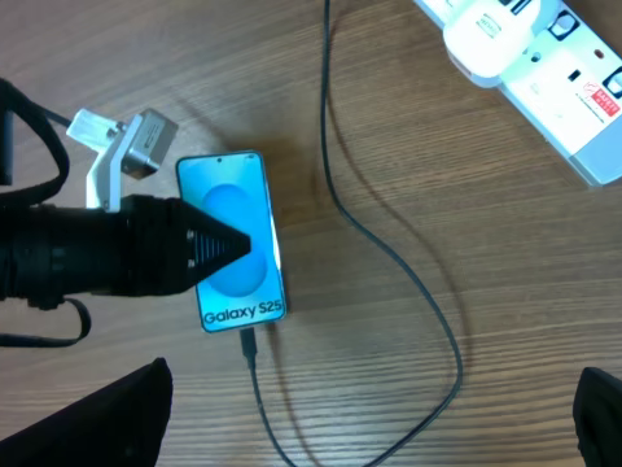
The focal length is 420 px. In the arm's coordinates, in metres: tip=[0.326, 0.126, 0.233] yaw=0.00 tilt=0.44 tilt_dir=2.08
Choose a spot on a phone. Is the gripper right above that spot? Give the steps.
Phone: at (223, 183)
Going straight down, the gripper lands at: (443, 262)
Offset right in the picture ~ -0.176 m
Offset up in the picture ~ 0.062 m
Picture right, in the arm's axes = (cos(yaw), sin(yaw)) = (cos(0.00), sin(0.00)) = (1.000, 0.000)
Picture up, in the arm's axes = (-sin(yaw), cos(yaw)) = (0.000, 1.000)
Move = offset right * picture right + offset up * picture up = -0.176 * (1.000, 0.000) + 0.062 * (0.000, 1.000) = (-0.176, 0.062) m
New position = tip + move = (0.326, 0.126) + (-0.176, 0.062) = (0.150, 0.188) m
Length of the move = sqrt((-0.176)**2 + 0.062**2) = 0.187 m
Lined up (within 0.02 m)? 0.187 >= 0.02, so no
